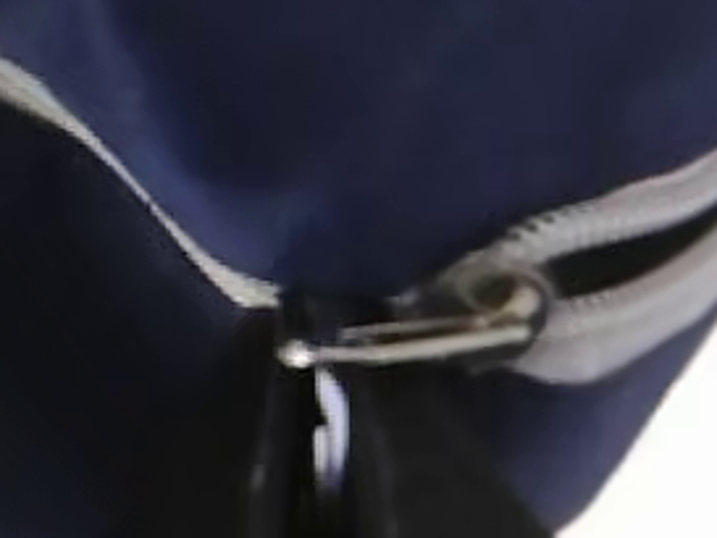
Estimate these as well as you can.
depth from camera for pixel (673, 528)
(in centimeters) 30.8 cm
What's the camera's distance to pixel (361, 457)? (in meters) 0.093 m
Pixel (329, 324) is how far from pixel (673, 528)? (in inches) 8.5 in
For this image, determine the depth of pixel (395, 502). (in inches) 3.4 in
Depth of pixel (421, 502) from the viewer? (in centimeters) 8.6 cm
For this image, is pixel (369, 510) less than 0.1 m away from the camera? Yes
